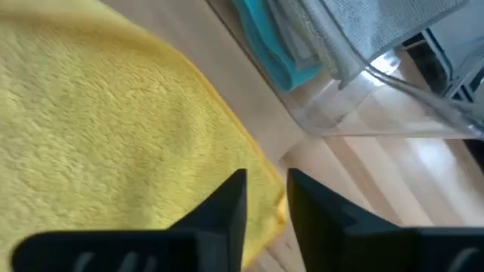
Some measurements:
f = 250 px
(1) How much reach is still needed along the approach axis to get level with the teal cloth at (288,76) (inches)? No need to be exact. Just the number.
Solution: 3
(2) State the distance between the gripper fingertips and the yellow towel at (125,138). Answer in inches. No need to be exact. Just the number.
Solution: 4
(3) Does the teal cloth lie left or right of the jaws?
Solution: right
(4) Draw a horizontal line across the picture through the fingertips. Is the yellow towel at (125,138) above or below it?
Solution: above
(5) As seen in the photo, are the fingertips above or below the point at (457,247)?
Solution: above
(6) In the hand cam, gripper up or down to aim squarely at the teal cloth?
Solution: up
